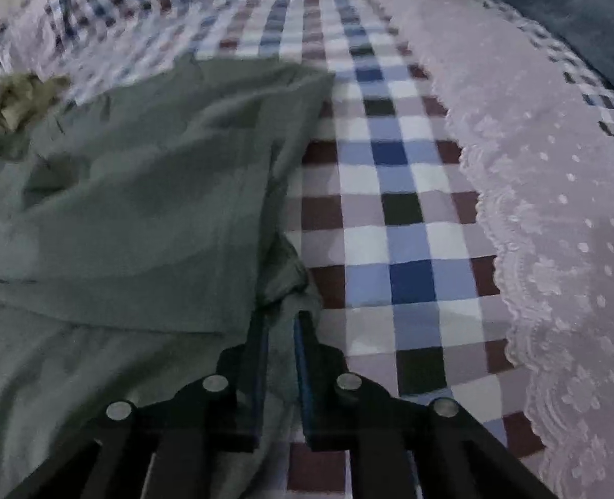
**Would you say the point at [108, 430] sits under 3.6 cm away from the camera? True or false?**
false

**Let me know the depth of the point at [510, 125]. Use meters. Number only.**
0.214

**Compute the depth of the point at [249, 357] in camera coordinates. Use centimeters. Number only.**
9.0

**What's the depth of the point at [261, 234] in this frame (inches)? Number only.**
6.3

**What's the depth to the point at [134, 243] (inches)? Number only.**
6.1

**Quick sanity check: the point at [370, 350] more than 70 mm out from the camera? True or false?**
true

